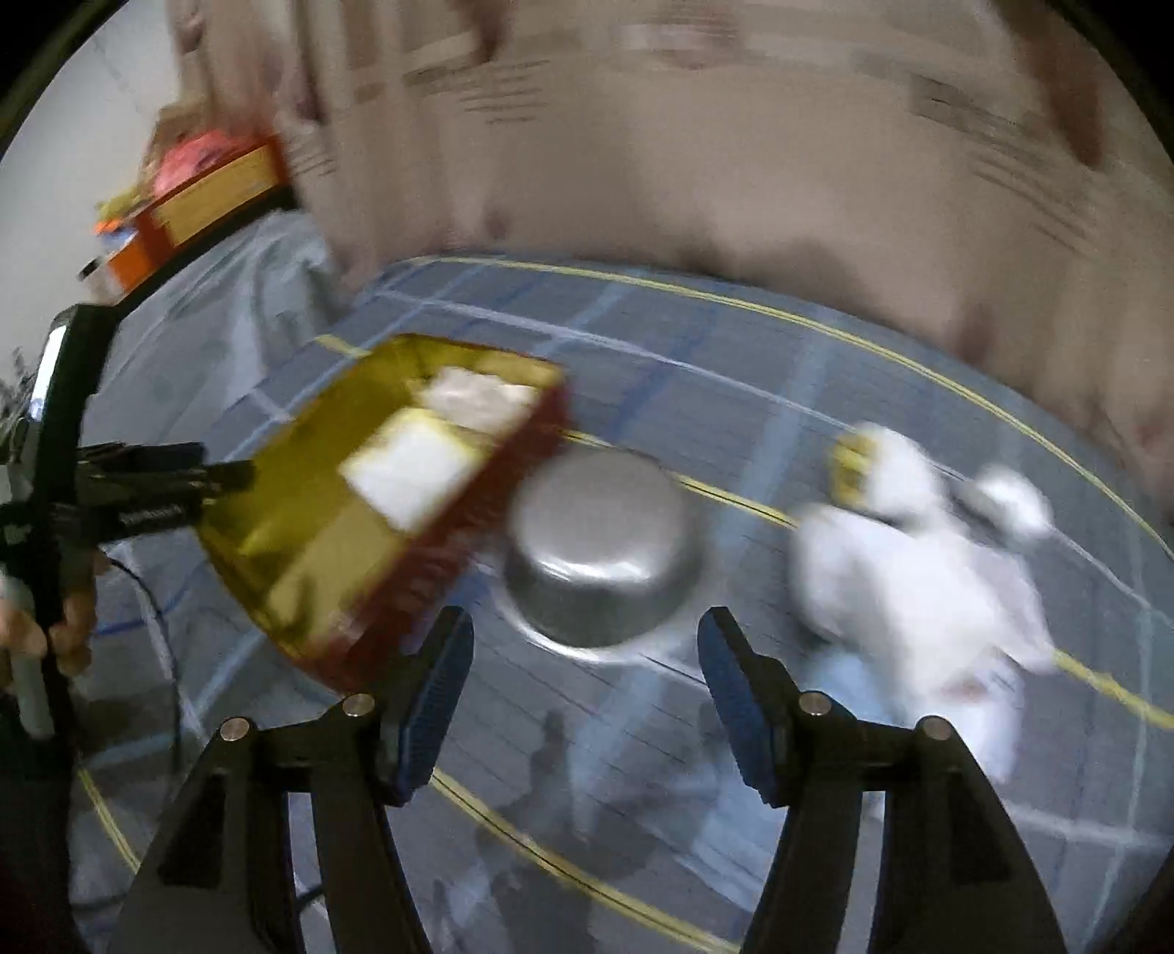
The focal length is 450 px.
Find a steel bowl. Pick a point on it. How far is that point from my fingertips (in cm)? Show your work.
Where the fingertips would meet: at (588, 622), depth ~ 12.9 cm
Steel bowl: at (605, 564), depth ~ 20.1 cm
Forward = object depth - fingertip depth = 20.1 - 12.9 = 7.2 cm
Right of the fingertips ~ 0.8 cm
Down from the fingertips ~ -0.7 cm
Total distance = sqrt(forward**2 + right**2 + down**2) = sqrt(7.2**2 + 0.8**2 + (-0.7)**2) = 7.3 cm
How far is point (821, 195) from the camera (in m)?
0.28
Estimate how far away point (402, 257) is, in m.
0.59
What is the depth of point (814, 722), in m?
0.07
